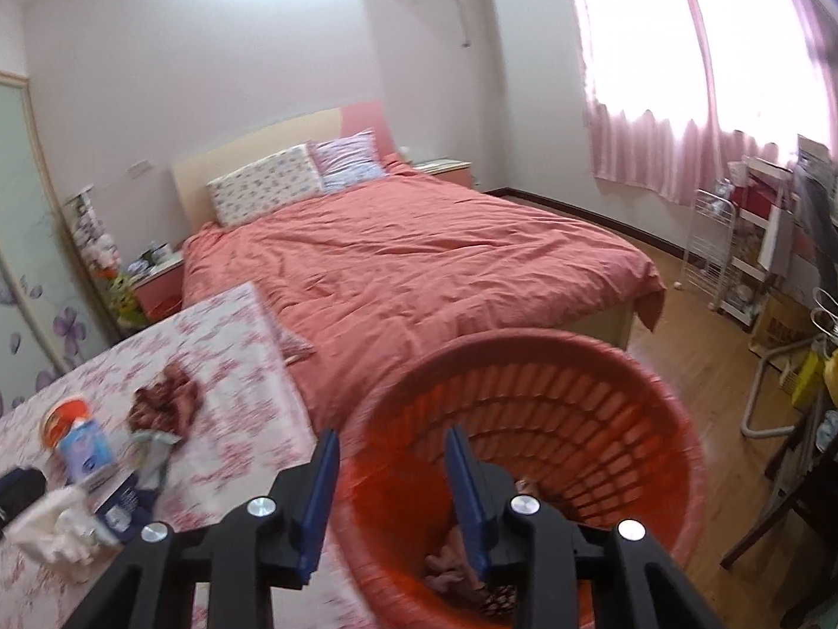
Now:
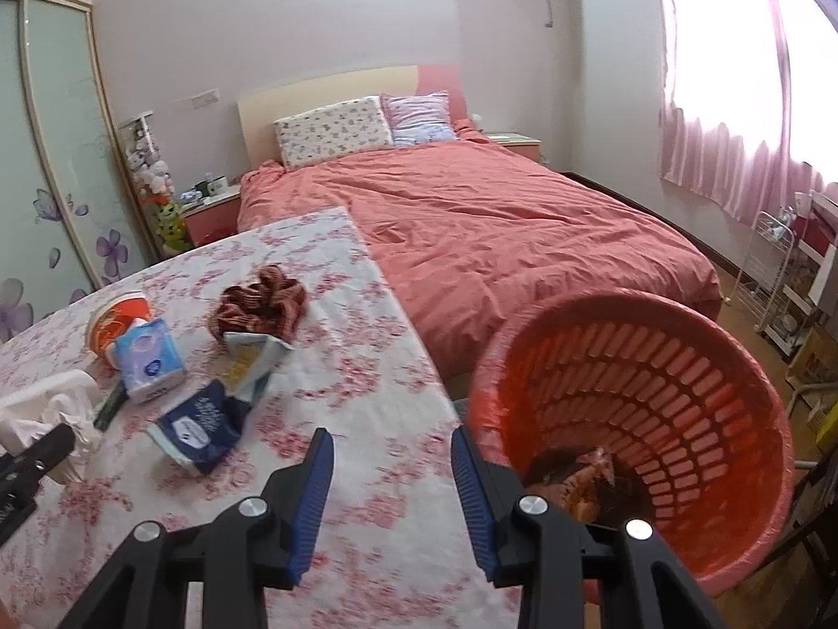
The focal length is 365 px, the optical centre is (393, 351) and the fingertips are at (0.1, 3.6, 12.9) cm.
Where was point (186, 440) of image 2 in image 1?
[115, 526]
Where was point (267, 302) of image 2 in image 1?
[168, 399]
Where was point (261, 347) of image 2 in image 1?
[150, 445]
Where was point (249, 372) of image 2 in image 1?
[144, 467]
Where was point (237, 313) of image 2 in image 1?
[146, 412]
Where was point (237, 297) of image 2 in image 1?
[145, 397]
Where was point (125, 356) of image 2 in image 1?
[68, 455]
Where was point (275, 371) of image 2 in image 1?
[177, 460]
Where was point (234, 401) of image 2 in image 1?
[139, 492]
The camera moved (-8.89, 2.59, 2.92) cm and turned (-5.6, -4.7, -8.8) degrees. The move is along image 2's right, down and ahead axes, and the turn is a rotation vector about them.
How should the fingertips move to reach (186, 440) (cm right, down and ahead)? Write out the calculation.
In image 1: (115, 526)
Lens distortion: too large to triangulate
Estimated depth ≈ 20.1 cm
Right of the camera ≈ -13.2 cm
Down from the camera ≈ 5.7 cm
Offset = (right, down, depth) - fingertips = (-13.2, 5.7, 20.1) - (0.1, 3.6, 12.9) = (-13.3, 2.1, 7.2) cm
Between the fingers? no
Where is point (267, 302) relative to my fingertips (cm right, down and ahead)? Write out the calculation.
In image 1: (168, 399)
Lens distortion: too large to triangulate
Estimated depth ≈ 29.7 cm
Right of the camera ≈ -10.8 cm
Down from the camera ≈ -4.2 cm
Offset = (right, down, depth) - fingertips = (-10.8, -4.2, 29.7) - (0.1, 3.6, 12.9) = (-10.9, -7.8, 16.8) cm
Between the fingers? no
